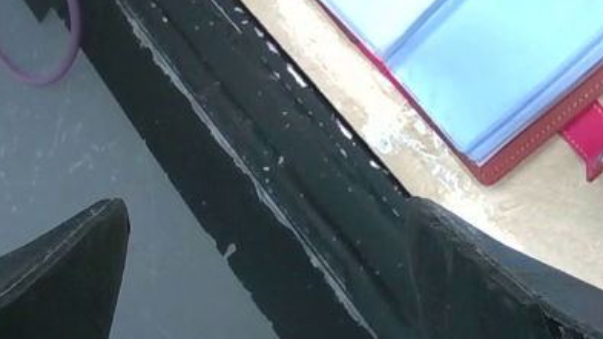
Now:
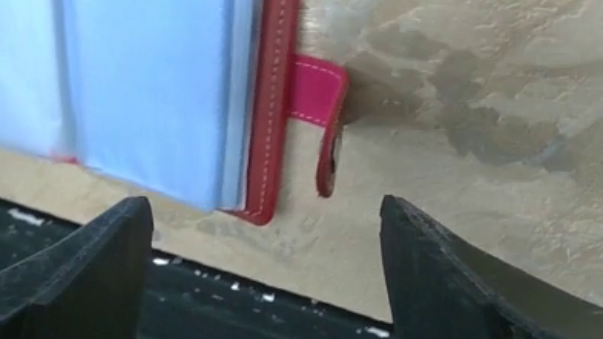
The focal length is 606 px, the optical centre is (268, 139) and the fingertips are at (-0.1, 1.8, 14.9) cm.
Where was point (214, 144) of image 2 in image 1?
[502, 115]
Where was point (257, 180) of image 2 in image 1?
[505, 154]
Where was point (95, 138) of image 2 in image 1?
[415, 60]
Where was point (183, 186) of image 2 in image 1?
[456, 125]
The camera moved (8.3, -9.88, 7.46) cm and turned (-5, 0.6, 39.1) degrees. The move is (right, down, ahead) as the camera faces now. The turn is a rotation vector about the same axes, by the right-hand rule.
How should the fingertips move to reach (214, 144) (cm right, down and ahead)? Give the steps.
In image 1: (502, 115)
Lens distortion: small
Corrected for the turn = (502, 115) rotated by (5, -0.6, -39.1) degrees = (413, -77)
Shift in y = -77 - 144 = -221 px
Pixels from centre = -77 - 139 = -216 px
Depth = (focal length × move down - pixels from centre × move ahead) / shift = (606 × (-9.88) - (-216) × 7.46) / (-221) = (-5987.28 - (-1611.36)) / (-221) = -4375.92 / (-221) = 19.8 cm
Right of the camera = (x - centre x) × depth / focal length = (214 - 268) × 19.8 / 606 = -1.8 cm
Down from the camera = (y - centre y) × depth / focal length = (144 - 139) × 19.8 / 606 = 0.2 cm
From the fingertips = (right, down, depth) - fingertips = (-1.8, 0.2, 19.8) - (-0.1, 1.8, 14.9) = (-1.7, -1.6, 4.9) cm
Between the fingers? no
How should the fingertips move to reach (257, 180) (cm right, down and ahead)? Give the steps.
In image 1: (505, 154)
Lens distortion: small
Corrected for the turn = (505, 154) rotated by (5, -0.6, -39.1) degrees = (440, -47)
Shift in y = -47 - 180 = -227 px
Pixels from centre = -47 - 139 = -186 px
Depth = (focal length × move down - pixels from centre × move ahead) / shift = (606 × (-9.88) - (-186) × 7.46) / (-227) = (-5987.28 - (-1387.56)) / (-227) = -4599.72 / (-227) = 20.3 cm
Right of the camera = (x - centre x) × depth / focal length = (257 - 268) × 20.3 / 606 = -0.4 cm
Down from the camera = (y - centre y) × depth / focal length = (180 - 139) × 20.3 / 606 = 1.4 cm
From the fingertips = (right, down, depth) - fingertips = (-0.4, 1.4, 20.3) - (-0.1, 1.8, 14.9) = (-0.3, -0.4, 5.4) cm
Between the fingers? no
